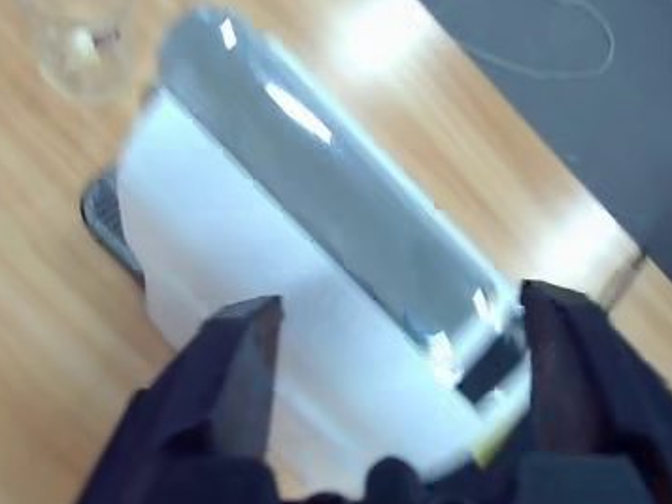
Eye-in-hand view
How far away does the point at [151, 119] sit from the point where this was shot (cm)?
23.0

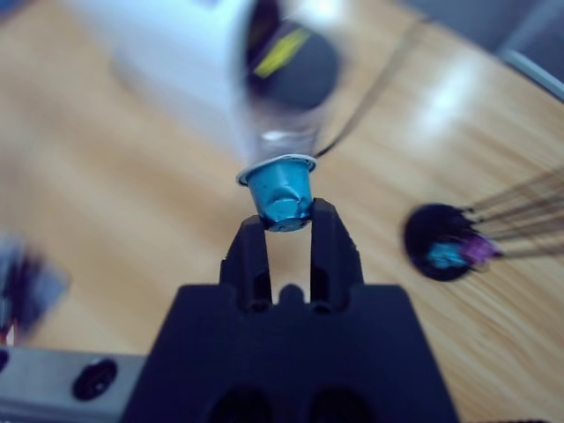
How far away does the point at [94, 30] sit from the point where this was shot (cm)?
41.4

